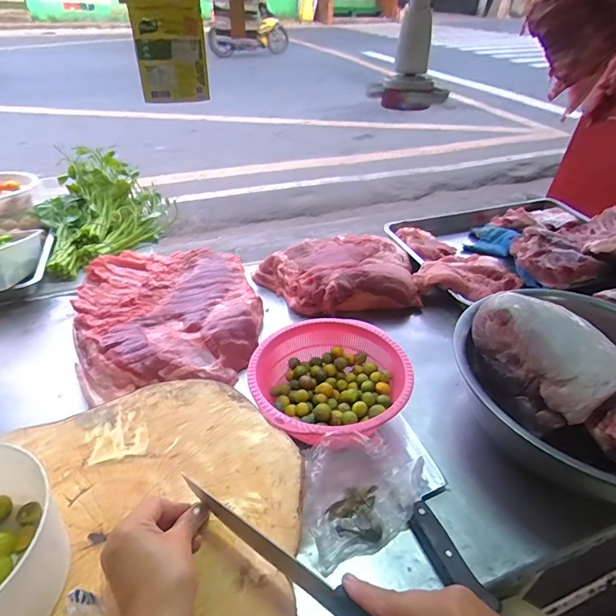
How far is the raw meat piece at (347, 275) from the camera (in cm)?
92.7
